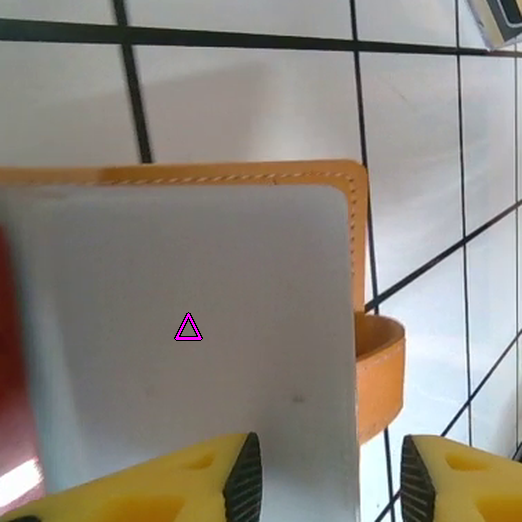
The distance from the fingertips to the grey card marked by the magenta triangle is 1.3 inches.
